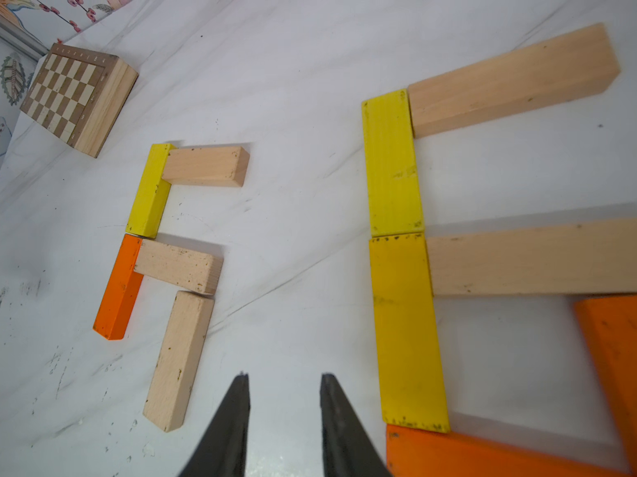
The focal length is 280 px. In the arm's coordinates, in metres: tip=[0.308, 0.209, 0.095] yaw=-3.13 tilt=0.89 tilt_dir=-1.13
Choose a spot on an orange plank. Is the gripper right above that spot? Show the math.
Orange plank: pixel (451, 462)
Going straight down, the gripper lands at: (346, 368)
Offset right in the picture: about 0.049 m
Offset up in the picture: about -0.033 m
Picture right, in the arm's axes = (cos(yaw), sin(yaw)) = (cos(-3.13), sin(-3.13)) = (-1.000, -0.012)
Picture up, in the arm's axes = (-sin(yaw), cos(yaw)) = (0.012, -1.000)
Move = offset right * picture right + offset up * picture up = 0.049 * (-1.000, -0.012) + (-0.033) * (0.012, -1.000) = (-0.049, 0.032) m
New position = tip + move = (0.308, 0.209) + (-0.049, 0.032) = (0.259, 0.241) m
Length of the move = sqrt((-0.049)^2 + 0.032^2) = 0.059 m
Lined up (within 0.02 m)? 0.059 >= 0.02, so no
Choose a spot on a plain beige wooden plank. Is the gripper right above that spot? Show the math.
Plain beige wooden plank: pixel (563, 69)
Going straight down, the gripper lands at: (346, 368)
Offset right in the picture: about 0.126 m
Offset up in the picture: about 0.140 m
Picture right, in the arm's axes = (cos(yaw), sin(yaw)) = (cos(-3.13), sin(-3.13)) = (-1.000, -0.012)
Picture up, in the arm's axes = (-sin(yaw), cos(yaw)) = (0.012, -1.000)
Move = offset right * picture right + offset up * picture up = 0.126 * (-1.000, -0.012) + 0.140 * (0.012, -1.000) = (-0.124, -0.142) m
New position = tip + move = (0.308, 0.209) + (-0.124, -0.142) = (0.184, 0.067) m
Length of the move = sqrt((-0.124)^2 + (-0.142)^2) = 0.189 m
Lined up (within 0.02 m)? 0.189 >= 0.02, so no
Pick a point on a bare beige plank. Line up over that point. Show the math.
Bare beige plank: pixel (163, 411)
Going straight down, the gripper lands at: (346, 368)
Offset right in the picture: about -0.131 m
Offset up in the picture: about -0.031 m
Picture right, in the arm's axes = (cos(yaw), sin(yaw)) = (cos(-3.13), sin(-3.13)) = (-1.000, -0.012)
Picture up, in the arm's axes = (-sin(yaw), cos(yaw)) = (0.012, -1.000)
Move = offset right * picture right + offset up * picture up = -0.131 * (-1.000, -0.012) + (-0.031) * (0.012, -1.000) = (0.131, 0.033) m
New position = tip + move = (0.308, 0.209) + (0.131, 0.033) = (0.439, 0.242) m
Length of the move = sqrt(0.131^2 + 0.033^2) = 0.135 m
Lined up to begin with (within 0.02 m)? 0.135 >= 0.02, so no
